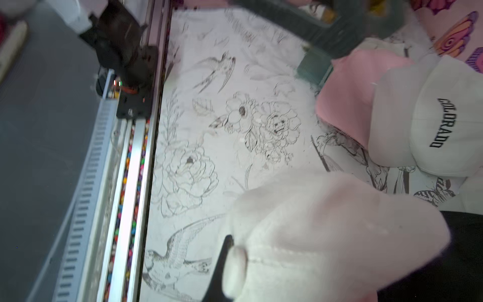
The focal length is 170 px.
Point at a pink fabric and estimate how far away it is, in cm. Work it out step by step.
Position in the image: (344, 101)
Endpoints: (336, 127), (380, 49)
Apparent span = √((380 - 336)² + (127 - 49)²) = 90 px
Physical span ≈ 17.5 cm
Depth = focal length · physical span / apparent span = 170 · 17.5 / 90 = 33.1 cm
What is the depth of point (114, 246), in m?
0.30
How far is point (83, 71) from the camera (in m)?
0.42
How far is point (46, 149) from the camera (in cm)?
35.3
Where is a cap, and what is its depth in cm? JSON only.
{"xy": [426, 129], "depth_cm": 29.3}
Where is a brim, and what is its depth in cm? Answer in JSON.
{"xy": [398, 88], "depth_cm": 30.4}
